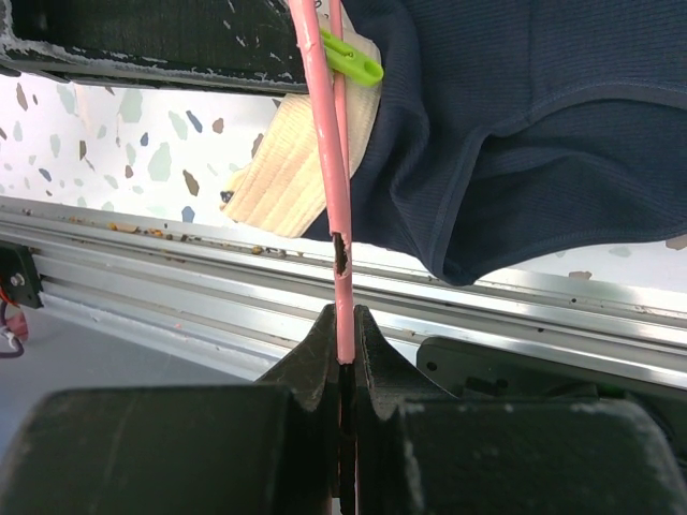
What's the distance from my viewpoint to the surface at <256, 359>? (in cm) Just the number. 33.2
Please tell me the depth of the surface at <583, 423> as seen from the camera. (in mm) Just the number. 32
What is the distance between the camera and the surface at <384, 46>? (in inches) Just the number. 6.9
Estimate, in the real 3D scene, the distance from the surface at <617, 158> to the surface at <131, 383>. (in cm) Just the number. 45.5
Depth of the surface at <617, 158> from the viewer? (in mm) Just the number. 175
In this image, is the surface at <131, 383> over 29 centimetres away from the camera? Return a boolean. True
